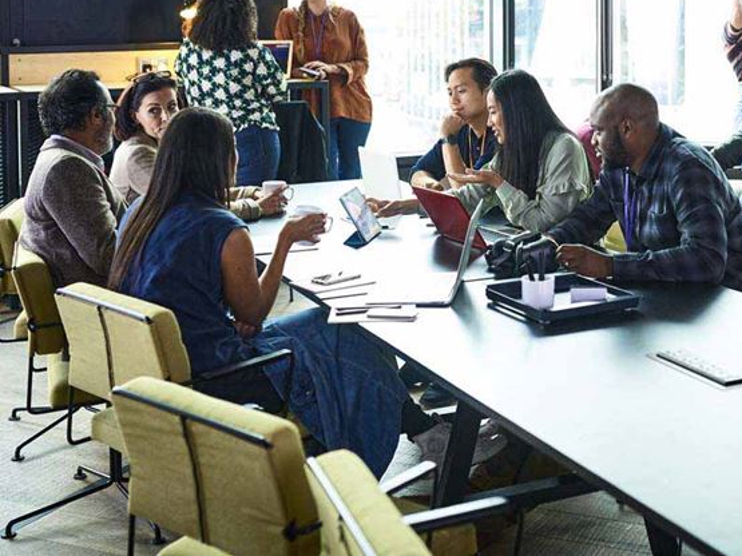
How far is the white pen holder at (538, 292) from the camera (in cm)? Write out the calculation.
Edges: (547, 274), (547, 309)
Real size ≈ 8.5 cm
Size in pixels = 309 - 274 = 35 px
Focal length ≈ 1290 px
Distance = focal length · real size / size in pixels = 1290 · 8.5 / 35 = 313.3 cm
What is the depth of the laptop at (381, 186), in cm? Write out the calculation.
Edges: (380, 149), (383, 225)
Real size ≈ 29.1 cm
Size in pixels = √((383 - 380)² + (225 - 149)²) = 76 px
Distance = focal length · real size / size in pixels = 1290 · 29.1 / 76 = 493.9 cm
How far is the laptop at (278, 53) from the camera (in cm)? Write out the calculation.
Edges: (286, 40), (286, 76)
Real size ≈ 22.4 cm
Size in pixels = 76 - 40 = 36 px
Distance = focal length · real size / size in pixels = 1290 · 22.4 / 36 = 802.7 cm
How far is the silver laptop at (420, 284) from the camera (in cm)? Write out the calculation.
Edges: (367, 299), (484, 204)
Real size ≈ 40.7 cm
Size in pixels = √((484 - 367)² + (299 - 204)²) = 151 px
Distance = focal length · real size / size in pixels = 1290 · 40.7 / 151 = 347.7 cm
